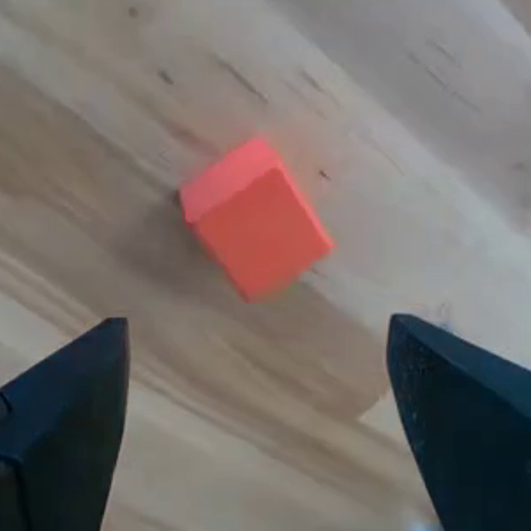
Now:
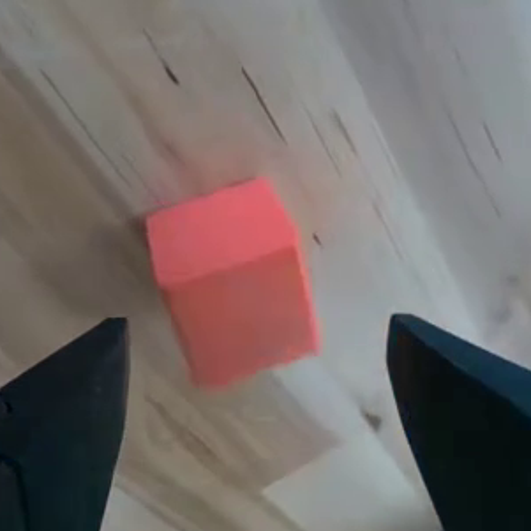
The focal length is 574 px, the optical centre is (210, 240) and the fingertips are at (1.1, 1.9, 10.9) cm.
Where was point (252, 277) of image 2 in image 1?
[257, 205]
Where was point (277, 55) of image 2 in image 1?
[238, 39]
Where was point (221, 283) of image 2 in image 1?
[231, 212]
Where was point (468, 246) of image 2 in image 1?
[462, 146]
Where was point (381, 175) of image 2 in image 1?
[359, 108]
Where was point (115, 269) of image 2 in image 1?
[171, 238]
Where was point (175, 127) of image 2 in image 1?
[182, 116]
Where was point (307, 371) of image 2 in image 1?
[346, 282]
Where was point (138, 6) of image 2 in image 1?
[127, 37]
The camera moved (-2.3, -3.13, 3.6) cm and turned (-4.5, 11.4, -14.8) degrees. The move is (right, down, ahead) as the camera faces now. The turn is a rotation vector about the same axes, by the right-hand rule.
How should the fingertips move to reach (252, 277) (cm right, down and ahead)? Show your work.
Match in image 1: (257, 205)
Lens distortion: small
Corrected for the turn = (257, 205) rotated by (4.5, -11.4, 14.8) degrees = (157, 158)
Shift in y = 158 - 277 = -119 px
Pixels from centre = 158 - 240 = -82 px
Depth = (focal length · move down - pixels from centre · move ahead) / shift = (574 · (-3.13) - (-82) · 3.6) / (-119) = (-1796.62 - (-295.2)) / (-119) = -1501.42 / (-119) = 12.6 cm
Right of the camera = (x - centre x) · depth / focal length = (252 - 210) · 12.6 / 574 = 0.9 cm
Down from the camera = (y - centre y) · depth / focal length = (277 - 240) · 12.6 / 574 = 0.8 cm
From the fingertips = (right, down, depth) - fingertips = (0.9, 0.8, 12.6) - (1.1, 1.9, 10.9) = (-0.2, -1.1, 1.7) cm
Between the fingers? no
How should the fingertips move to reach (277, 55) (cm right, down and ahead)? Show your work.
Match in image 1: (238, 39)
Lens distortion: small
Corrected for the turn = (238, 39) rotated by (4.5, -11.4, 14.8) degrees = (182, -14)
Shift in x = 182 - 277 = -95 px
Pixels from centre = 182 - 210 = -28 px
Depth = (focal length · move right - pixels from centre · move ahead) / shift = (574 · (-2.3) - (-28) · 3.6) / (-95) = (-1320.2 - (-100.8)) / (-95) = -1219.4 / (-95) = 12.8 cm
Right of the camera = (x - centre x) · depth / focal length = (277 - 210) · 12.8 / 574 = 1.5 cm
Down from the camera = (y - centre y) · depth / focal length = (55 - 240) · 12.8 / 574 = -4.1 cm
From the fingertips = (right, down, depth) - fingertips = (1.5, -4.1, 12.8) - (1.1, 1.9, 10.9) = (0.4, -6.0, 1.9) cm
Between the fingers? no
